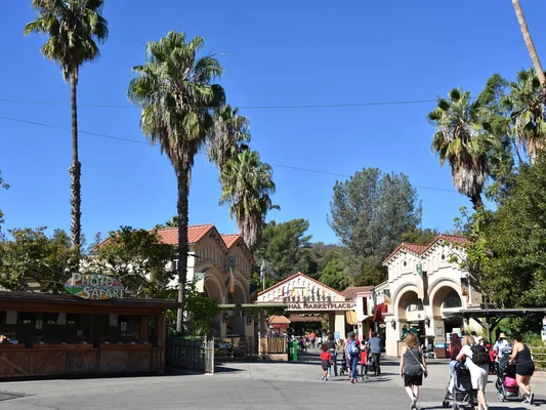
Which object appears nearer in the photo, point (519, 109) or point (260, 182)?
point (519, 109)

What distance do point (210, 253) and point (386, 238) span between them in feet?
118

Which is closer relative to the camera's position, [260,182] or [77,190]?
[77,190]

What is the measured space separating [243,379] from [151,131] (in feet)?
37.7

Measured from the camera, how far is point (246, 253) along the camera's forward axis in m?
41.1

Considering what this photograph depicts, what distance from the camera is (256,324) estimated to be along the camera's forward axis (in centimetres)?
4178

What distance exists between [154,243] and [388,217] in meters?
45.7

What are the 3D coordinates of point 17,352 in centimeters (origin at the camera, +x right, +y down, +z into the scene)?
(-786, 453, 1804)

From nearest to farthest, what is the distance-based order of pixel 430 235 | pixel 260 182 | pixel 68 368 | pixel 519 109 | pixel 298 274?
1. pixel 68 368
2. pixel 519 109
3. pixel 260 182
4. pixel 298 274
5. pixel 430 235

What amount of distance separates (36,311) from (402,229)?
178 feet

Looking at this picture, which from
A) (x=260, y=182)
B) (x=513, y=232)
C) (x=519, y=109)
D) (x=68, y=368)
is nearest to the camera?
(x=68, y=368)

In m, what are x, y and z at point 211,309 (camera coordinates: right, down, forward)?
(-2.80, 4.74, 26.74)

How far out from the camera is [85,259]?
26.6 metres

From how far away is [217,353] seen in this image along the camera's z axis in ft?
91.8

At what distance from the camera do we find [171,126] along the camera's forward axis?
80.7ft

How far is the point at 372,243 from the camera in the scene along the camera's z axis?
223ft

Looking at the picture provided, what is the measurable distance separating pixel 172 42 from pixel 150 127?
13.0 feet

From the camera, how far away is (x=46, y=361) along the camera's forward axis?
1869 centimetres

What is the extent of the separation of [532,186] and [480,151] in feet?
28.4

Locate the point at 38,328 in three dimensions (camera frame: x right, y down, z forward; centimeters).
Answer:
(-808, 425, 2017)

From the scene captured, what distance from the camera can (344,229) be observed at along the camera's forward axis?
228ft

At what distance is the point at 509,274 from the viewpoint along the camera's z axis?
25326 millimetres

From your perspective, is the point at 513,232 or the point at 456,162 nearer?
the point at 513,232
